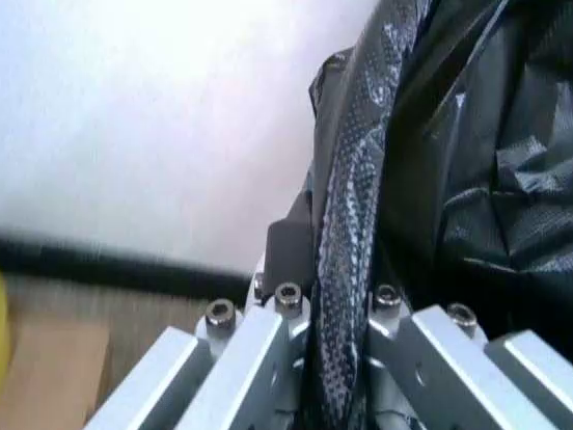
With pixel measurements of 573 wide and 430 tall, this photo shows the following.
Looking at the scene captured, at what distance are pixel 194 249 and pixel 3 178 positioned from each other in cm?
20.1

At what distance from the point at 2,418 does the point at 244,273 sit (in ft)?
0.882

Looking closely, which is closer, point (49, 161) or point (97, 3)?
point (97, 3)

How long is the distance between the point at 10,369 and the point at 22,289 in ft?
0.422

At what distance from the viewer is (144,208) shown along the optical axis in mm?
381

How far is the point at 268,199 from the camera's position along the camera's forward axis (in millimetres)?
407

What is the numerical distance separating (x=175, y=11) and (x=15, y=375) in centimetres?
27.9

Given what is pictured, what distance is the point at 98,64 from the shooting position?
0.291m

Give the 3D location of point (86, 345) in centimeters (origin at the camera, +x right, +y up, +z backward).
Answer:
(-20.1, -9.8, -33.7)

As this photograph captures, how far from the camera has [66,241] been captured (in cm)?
39.1

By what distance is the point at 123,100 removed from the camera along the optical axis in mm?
310

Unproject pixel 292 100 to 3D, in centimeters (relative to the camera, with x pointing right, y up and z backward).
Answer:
(0.6, 8.7, -34.0)

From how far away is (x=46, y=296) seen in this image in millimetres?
406

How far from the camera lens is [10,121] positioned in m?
0.301

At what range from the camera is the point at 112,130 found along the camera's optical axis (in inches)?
12.71
